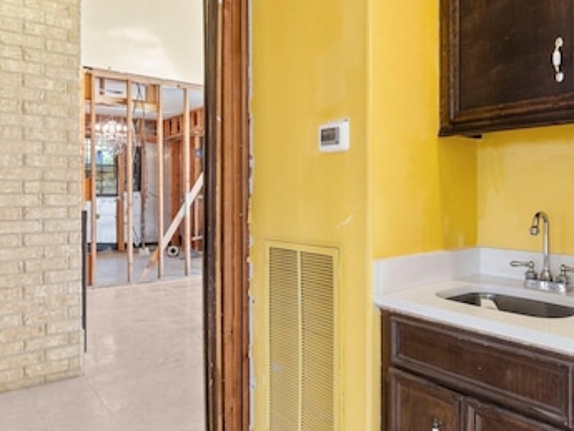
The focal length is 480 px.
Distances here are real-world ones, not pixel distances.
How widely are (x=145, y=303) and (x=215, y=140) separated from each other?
13.4ft

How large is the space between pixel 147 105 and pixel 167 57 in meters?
1.39

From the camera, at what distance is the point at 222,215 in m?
2.22

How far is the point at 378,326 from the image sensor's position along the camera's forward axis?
167 cm

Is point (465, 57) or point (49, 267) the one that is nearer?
point (465, 57)

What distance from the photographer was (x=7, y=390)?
11.1 ft

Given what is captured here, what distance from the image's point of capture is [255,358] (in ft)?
7.49

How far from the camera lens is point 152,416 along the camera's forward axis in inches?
116

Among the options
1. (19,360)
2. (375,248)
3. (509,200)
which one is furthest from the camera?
(19,360)

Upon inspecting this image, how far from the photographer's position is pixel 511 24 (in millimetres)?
1592

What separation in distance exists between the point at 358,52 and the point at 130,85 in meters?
5.80

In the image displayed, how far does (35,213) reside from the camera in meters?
3.45

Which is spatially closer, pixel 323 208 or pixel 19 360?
pixel 323 208

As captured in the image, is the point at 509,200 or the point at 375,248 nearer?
the point at 375,248

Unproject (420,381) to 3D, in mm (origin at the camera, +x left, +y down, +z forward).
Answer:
(-434, 536, 1531)

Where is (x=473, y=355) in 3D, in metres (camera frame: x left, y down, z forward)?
(-0.55, 0.41, 1.37)

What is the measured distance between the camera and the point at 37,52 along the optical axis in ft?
11.2

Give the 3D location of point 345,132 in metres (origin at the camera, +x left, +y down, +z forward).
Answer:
(-0.22, -0.31, 1.74)

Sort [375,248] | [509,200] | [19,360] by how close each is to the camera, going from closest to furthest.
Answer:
[375,248]
[509,200]
[19,360]

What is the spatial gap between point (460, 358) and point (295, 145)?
1.05 meters

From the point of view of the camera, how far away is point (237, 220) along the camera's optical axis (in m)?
2.26

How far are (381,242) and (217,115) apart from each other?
0.99 meters

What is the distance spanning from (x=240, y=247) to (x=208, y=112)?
64 centimetres
